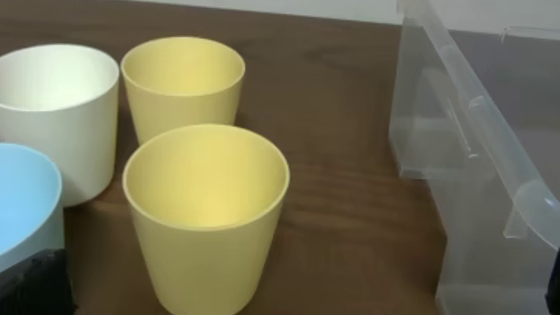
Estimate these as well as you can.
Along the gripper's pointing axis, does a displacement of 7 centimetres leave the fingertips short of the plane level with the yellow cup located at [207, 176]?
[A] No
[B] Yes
[B]
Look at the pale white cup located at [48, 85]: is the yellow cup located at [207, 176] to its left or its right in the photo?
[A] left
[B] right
[B]
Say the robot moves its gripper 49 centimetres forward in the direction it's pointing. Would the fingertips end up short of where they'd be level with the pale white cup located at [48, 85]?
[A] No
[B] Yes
[A]
